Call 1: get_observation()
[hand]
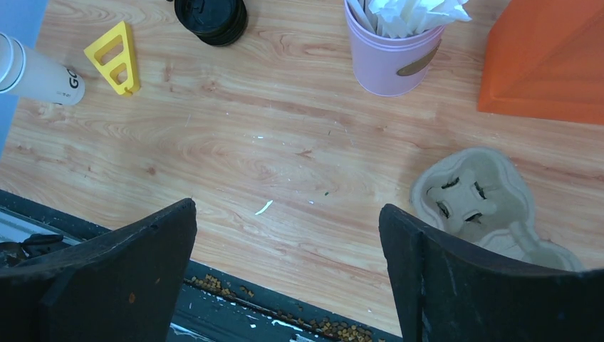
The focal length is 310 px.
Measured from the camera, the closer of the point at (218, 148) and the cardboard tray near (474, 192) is the cardboard tray near (474, 192).
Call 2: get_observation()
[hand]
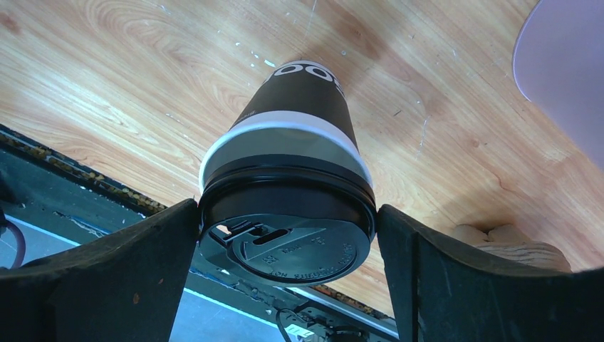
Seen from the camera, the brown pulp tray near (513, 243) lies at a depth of 27.6 cm.
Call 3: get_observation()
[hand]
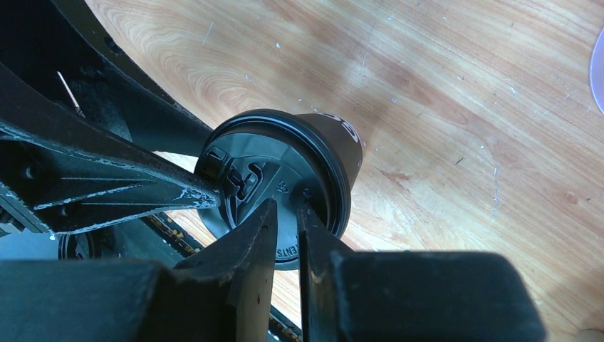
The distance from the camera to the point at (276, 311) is 35.0 cm.
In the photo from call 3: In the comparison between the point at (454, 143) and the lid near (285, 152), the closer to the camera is the lid near (285, 152).
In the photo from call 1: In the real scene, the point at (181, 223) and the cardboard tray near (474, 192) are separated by 33.5 cm, point to point.
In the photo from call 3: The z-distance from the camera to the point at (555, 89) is 18.8 cm.
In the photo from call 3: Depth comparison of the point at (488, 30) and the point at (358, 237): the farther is the point at (358, 237).
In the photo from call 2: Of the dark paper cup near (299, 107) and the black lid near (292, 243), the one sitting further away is the dark paper cup.
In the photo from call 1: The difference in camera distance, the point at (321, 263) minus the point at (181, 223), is 29.9 cm.
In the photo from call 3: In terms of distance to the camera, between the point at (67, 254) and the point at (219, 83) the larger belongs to the point at (67, 254).
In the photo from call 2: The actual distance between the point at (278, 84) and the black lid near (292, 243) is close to 10.0 cm.
